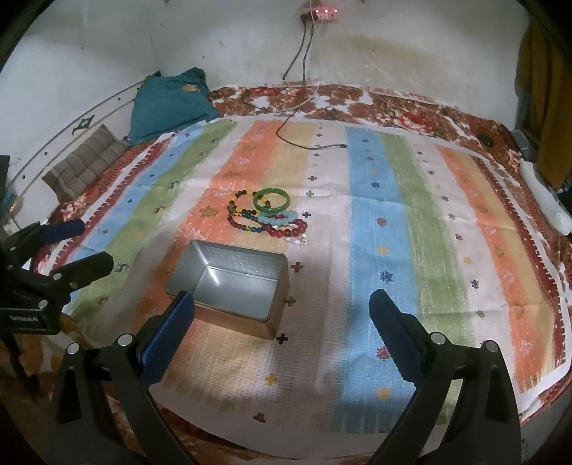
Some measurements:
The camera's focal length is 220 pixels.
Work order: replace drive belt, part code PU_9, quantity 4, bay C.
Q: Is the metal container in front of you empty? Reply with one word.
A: Yes
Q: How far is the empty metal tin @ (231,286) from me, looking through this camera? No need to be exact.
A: 31 cm
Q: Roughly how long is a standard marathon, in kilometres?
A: About 42 kilometres
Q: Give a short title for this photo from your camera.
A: Metal tin and beads on striped cloth
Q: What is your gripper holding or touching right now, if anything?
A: My gripper isn't holding anything.
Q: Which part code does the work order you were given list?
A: PU_9
